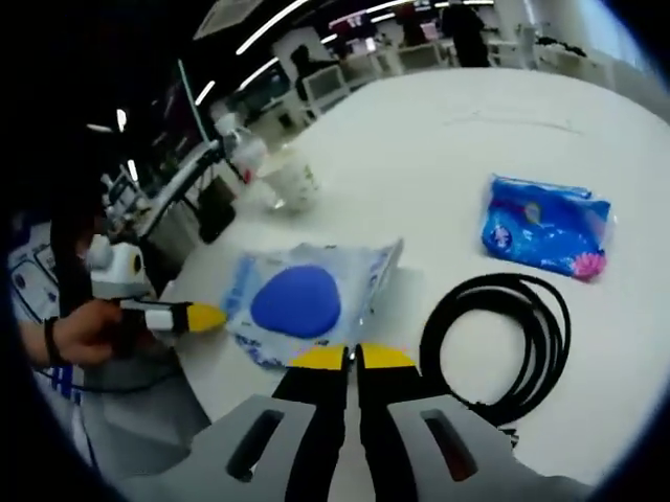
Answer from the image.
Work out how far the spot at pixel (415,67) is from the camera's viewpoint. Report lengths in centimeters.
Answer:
It's roughly 163.7 centimeters from the lens.
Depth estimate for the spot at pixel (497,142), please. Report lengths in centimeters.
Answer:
The camera is 23.7 centimeters from the spot at pixel (497,142).
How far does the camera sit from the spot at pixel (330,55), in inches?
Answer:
Depth: 94.4 inches.
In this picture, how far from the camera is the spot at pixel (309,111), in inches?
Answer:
Maybe 84.3 inches.
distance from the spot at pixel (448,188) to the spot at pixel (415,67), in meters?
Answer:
About 2.317 meters.
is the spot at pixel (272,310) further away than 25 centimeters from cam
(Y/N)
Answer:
N
